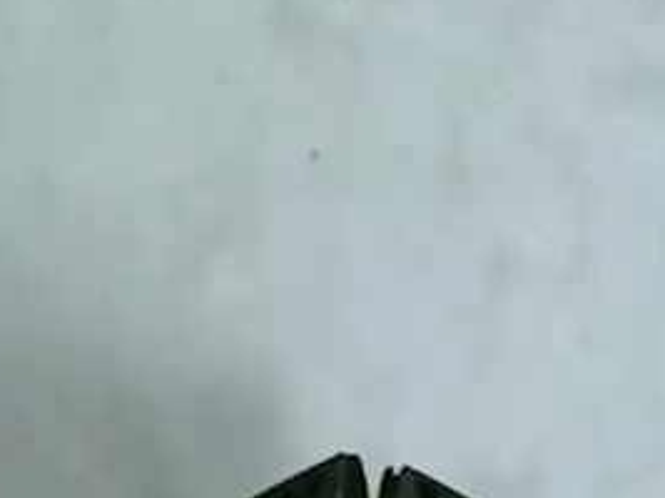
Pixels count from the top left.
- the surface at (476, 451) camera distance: 17.3 cm
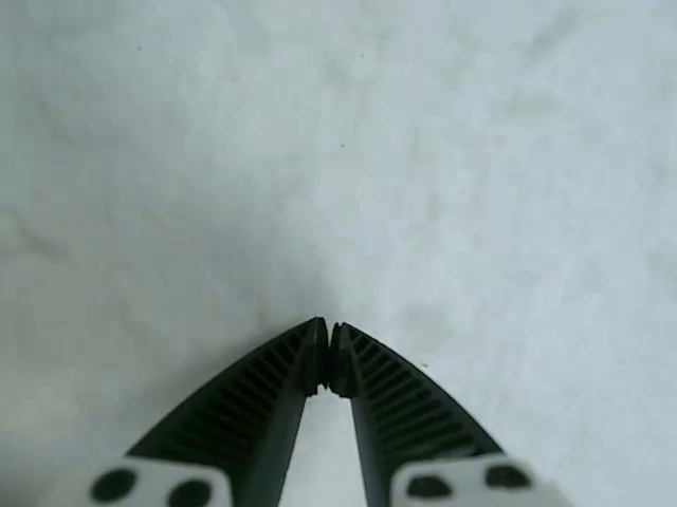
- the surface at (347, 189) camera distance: 15.0 cm
